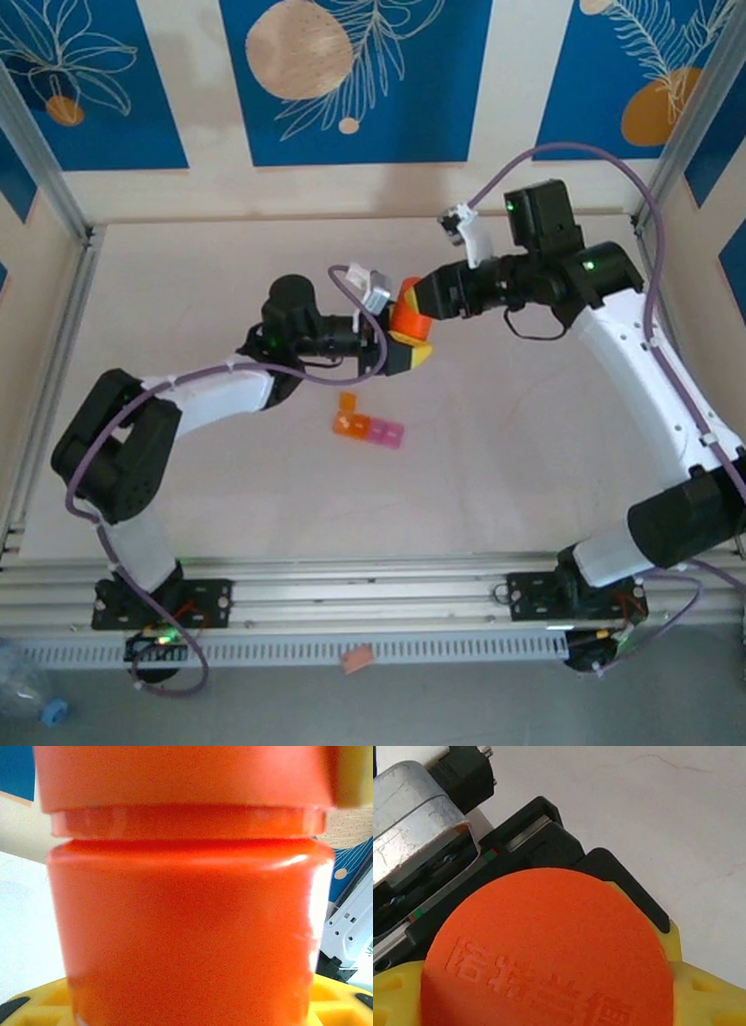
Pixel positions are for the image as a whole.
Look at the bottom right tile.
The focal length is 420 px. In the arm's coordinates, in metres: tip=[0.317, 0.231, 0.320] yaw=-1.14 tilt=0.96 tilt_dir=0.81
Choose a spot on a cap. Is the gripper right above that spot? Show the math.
Cap: at (548, 988)
Where the gripper would land: (549, 988)
Error right in the image ≈ 0.010 m
Error up in the image ≈ -0.001 m
Image right, in the arm's axes = (cos(yaw), sin(yaw)) = (cos(-1.14), sin(-1.14)) = (0.418, -0.909)
Image up, in the arm's axes = (-sin(yaw), cos(yaw)) = (0.909, 0.418)
Move = error right × image right + error up × image up = 0.010 × (0.418, -0.909) + (-0.001) × (0.909, 0.418) = (0.003, -0.010) m
New position = tip + move = (0.317, 0.231) + (0.003, -0.010) = (0.320, 0.221) m
Length of the move = √(0.003² + (-0.010)²) = 0.010 m
Lined up (within 0.02 m)? 0.010 < 0.02, so yes
